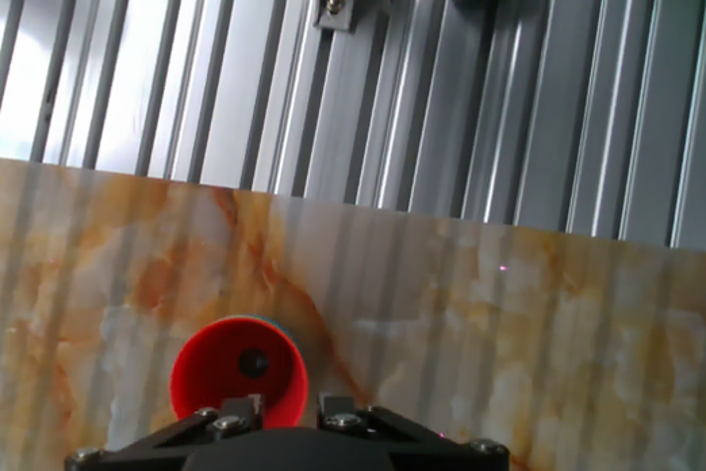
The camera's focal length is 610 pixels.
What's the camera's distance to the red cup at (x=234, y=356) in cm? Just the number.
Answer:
43.9
